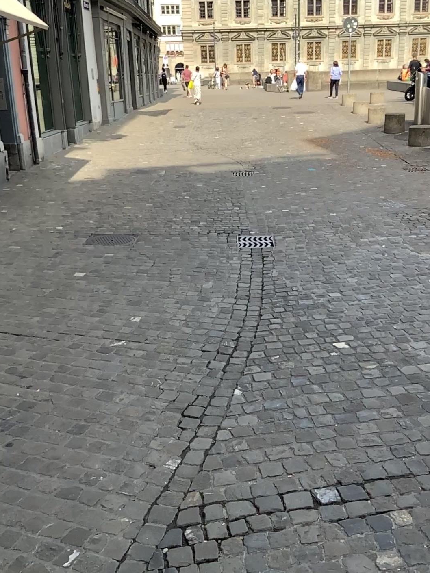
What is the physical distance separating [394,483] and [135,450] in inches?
44.4

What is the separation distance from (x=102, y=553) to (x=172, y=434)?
824mm

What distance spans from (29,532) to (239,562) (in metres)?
0.79

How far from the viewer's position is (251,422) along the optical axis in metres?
3.13

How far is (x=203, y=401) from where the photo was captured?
3360mm

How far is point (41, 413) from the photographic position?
10.6 ft

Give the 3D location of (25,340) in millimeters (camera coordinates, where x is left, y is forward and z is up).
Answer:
(1194, 4152, -340)

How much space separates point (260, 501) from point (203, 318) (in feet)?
6.85

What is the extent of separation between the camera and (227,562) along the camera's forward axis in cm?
219

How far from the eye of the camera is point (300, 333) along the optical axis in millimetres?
4140

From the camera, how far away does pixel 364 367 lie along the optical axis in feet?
11.8

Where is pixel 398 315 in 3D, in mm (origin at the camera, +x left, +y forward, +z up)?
(-1223, 4306, -197)

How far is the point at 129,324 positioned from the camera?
4.40 meters

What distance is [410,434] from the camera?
114 inches

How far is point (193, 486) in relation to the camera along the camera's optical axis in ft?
8.67

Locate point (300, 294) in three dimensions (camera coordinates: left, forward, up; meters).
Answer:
(-0.64, 4.85, -0.06)
